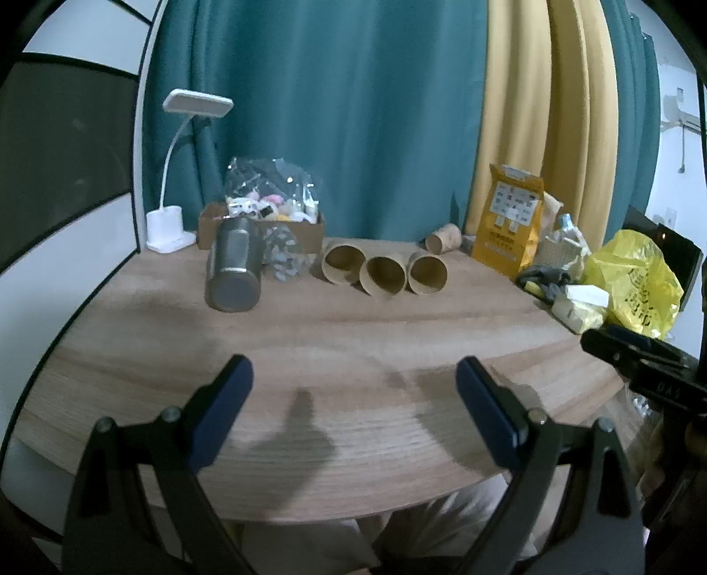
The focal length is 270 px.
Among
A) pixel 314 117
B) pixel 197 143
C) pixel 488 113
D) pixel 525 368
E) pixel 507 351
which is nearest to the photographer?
pixel 525 368

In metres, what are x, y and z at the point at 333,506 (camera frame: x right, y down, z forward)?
(-0.014, 0.162, 0.151)

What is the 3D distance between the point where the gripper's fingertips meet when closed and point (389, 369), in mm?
181

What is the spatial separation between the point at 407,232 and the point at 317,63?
1.603ft

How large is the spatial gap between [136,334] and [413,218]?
2.161ft

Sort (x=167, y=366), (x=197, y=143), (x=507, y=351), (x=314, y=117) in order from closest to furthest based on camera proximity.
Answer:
(x=167, y=366) < (x=507, y=351) < (x=197, y=143) < (x=314, y=117)

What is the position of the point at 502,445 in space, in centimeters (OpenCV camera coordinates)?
(4.8, 5.1, 6.6)

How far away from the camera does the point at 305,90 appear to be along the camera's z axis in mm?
468

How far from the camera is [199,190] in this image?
1.680ft

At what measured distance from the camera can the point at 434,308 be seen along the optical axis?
430mm

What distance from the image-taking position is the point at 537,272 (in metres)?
0.512

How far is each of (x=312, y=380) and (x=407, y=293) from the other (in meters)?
0.256

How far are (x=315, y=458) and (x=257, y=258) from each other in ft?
0.901

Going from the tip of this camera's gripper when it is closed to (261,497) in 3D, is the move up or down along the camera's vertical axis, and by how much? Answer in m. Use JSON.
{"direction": "down", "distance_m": 0.121}

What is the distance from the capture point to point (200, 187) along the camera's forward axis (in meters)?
0.512

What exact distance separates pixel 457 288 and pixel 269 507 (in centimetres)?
48.1

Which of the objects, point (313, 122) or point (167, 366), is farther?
point (313, 122)

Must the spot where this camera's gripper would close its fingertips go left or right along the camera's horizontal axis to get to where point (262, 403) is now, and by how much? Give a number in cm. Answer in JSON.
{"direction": "left", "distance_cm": 8.4}

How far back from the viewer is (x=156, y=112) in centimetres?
36.8

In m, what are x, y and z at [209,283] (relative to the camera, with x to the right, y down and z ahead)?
(-0.178, -0.004, 0.307)

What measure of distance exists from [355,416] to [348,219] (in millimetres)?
536

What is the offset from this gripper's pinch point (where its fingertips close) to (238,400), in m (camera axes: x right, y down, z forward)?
(-0.045, 0.011, -0.036)

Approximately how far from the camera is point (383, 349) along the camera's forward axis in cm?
32.6

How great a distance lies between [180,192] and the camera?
49.3 cm

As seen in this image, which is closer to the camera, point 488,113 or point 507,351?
point 507,351

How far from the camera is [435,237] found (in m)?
0.648
